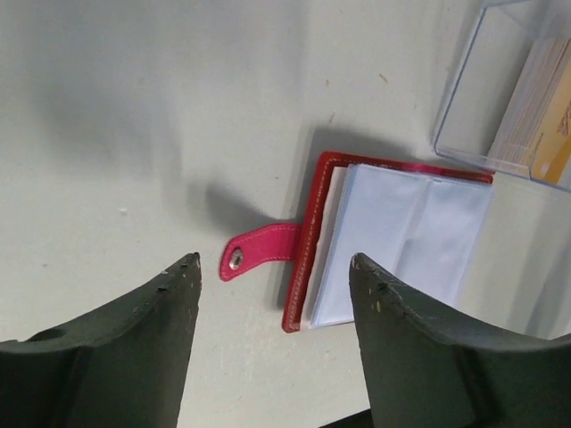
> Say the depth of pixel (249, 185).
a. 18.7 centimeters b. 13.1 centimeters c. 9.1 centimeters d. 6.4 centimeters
a.
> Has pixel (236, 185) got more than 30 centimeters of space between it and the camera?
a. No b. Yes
a.
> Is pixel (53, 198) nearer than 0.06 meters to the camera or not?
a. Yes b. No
b.
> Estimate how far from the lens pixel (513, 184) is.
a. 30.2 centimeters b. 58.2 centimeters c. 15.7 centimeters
a.
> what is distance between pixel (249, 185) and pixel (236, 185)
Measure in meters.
0.007 meters.
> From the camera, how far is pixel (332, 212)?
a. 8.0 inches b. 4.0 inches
a.
